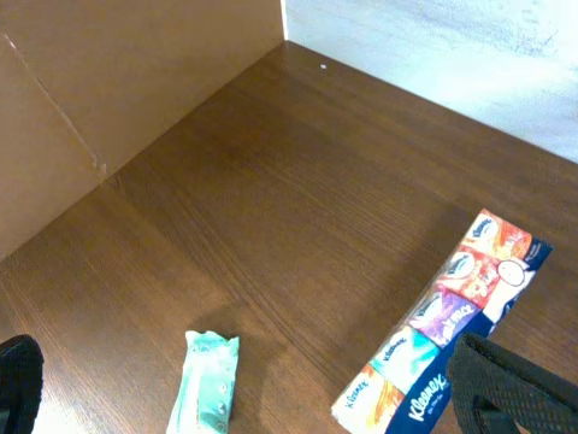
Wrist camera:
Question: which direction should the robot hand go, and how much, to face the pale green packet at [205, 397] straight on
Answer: Left: 5.4 cm, down: 25.3 cm.

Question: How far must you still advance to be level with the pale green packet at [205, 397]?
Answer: Around 19.5 cm.

